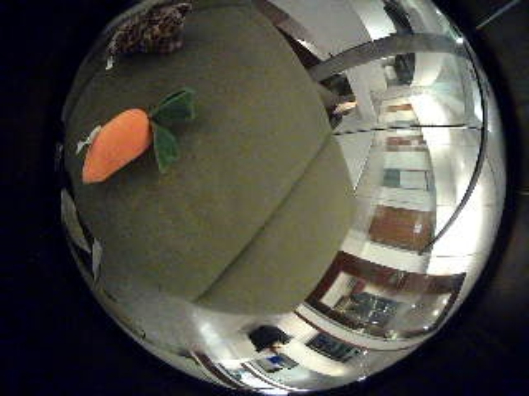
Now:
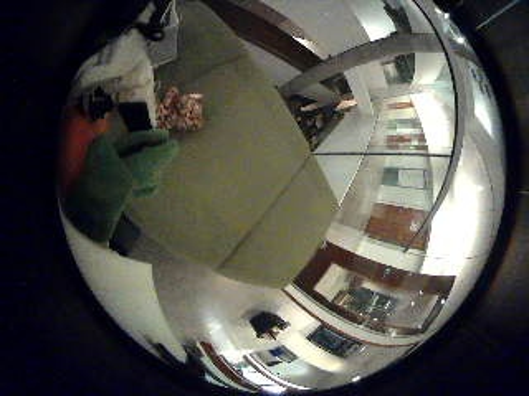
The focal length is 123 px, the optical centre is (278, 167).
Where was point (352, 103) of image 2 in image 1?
[351, 105]
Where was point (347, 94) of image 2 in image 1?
[347, 96]
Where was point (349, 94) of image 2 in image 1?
[349, 96]
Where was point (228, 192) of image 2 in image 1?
[201, 167]
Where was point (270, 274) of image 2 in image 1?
[272, 301]
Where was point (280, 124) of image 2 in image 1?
[294, 79]
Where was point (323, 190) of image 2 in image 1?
[342, 183]
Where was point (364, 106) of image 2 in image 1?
[365, 107]
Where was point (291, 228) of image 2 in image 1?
[306, 237]
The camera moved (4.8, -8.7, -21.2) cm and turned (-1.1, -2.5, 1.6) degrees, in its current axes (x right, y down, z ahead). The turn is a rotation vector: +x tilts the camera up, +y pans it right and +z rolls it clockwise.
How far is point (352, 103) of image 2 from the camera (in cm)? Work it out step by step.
Match in image 1: (351, 105)
Lens distortion: too large to triangulate
Estimated depth ≈ 529.4 cm
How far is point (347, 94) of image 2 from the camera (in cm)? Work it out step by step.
Match in image 1: (347, 96)
Lens distortion: too large to triangulate
Estimated depth ≈ 534.3 cm
